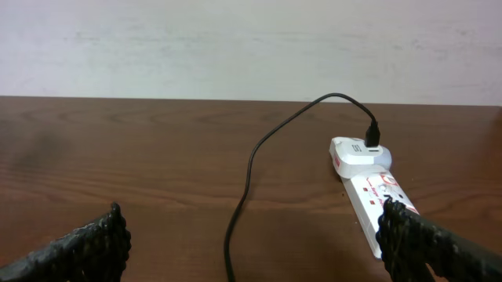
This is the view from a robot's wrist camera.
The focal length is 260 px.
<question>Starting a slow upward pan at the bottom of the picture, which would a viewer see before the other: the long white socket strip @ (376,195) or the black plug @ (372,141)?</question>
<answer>The long white socket strip</answer>
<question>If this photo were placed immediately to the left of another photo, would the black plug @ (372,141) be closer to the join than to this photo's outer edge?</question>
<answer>Yes</answer>
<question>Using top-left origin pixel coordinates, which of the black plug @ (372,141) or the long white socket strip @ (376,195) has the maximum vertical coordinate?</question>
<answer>The long white socket strip</answer>
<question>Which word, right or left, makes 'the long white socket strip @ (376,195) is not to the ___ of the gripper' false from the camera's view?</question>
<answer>Right</answer>
